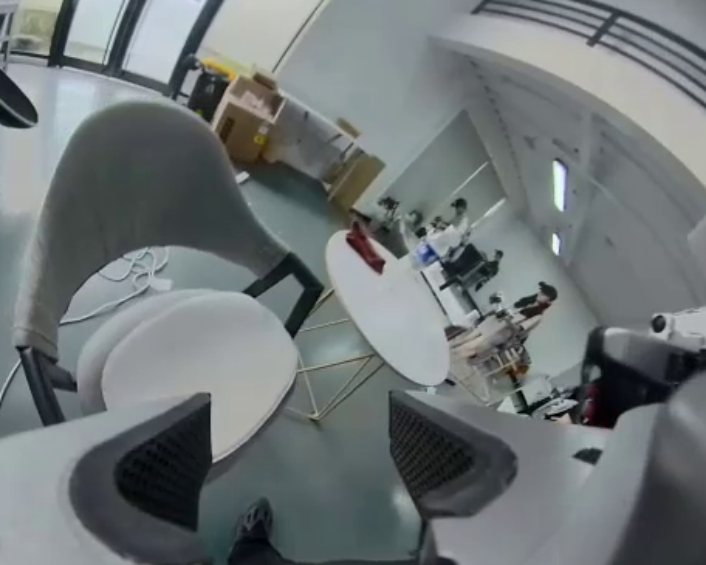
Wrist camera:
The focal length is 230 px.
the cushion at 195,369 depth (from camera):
0.35 metres
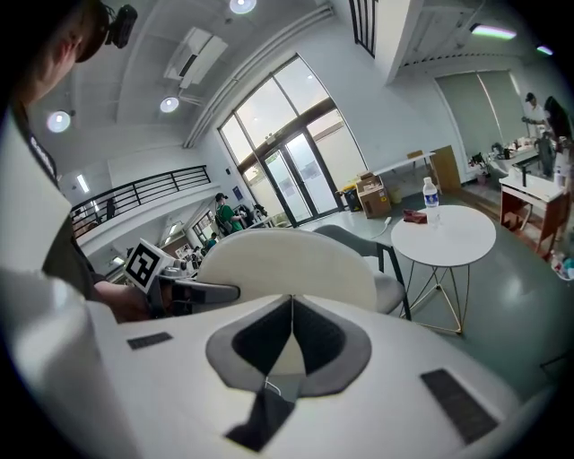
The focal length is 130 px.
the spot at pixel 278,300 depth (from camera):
0.09 metres
